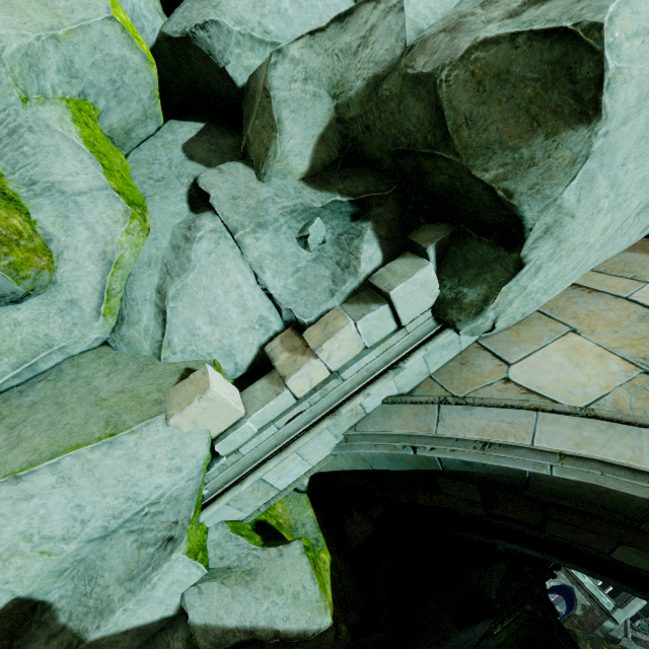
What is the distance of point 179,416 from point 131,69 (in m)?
3.95

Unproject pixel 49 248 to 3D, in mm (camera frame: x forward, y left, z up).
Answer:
(3141, 2665, 731)

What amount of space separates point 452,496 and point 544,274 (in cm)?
308

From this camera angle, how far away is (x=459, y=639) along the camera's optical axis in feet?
17.0

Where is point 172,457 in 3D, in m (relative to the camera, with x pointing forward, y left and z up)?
(2.78, 1.30, -1.14)

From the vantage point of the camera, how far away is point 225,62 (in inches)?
146

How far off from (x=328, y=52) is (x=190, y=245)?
85.8 inches

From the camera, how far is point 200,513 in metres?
2.98

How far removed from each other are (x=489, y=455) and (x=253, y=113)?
4.20 meters

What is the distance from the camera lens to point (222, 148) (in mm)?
4055

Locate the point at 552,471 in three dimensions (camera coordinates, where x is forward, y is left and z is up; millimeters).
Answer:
(2510, -1761, -1133)

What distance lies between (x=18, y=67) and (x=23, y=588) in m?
4.61

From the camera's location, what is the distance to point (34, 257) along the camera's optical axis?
2.93 m

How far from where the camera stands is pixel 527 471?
260 centimetres

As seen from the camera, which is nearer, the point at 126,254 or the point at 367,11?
the point at 367,11

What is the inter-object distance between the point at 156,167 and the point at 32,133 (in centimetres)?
119

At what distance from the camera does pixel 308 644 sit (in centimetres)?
269

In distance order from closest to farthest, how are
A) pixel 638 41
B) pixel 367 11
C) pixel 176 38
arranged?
pixel 638 41 < pixel 367 11 < pixel 176 38

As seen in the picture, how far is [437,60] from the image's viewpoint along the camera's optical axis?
7.74 feet

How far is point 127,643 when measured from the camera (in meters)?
2.74

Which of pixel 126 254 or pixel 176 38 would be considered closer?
pixel 126 254

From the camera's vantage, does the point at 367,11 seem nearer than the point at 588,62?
No

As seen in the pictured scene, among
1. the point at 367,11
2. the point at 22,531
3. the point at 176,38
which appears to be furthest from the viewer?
the point at 176,38
